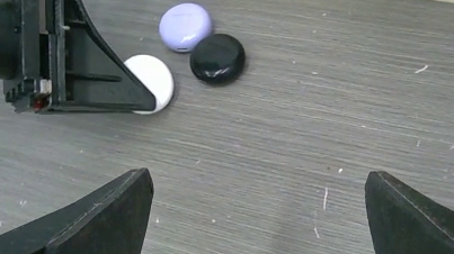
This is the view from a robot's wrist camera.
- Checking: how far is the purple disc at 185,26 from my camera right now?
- 397 mm.
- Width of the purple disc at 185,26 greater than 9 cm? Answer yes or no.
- No.
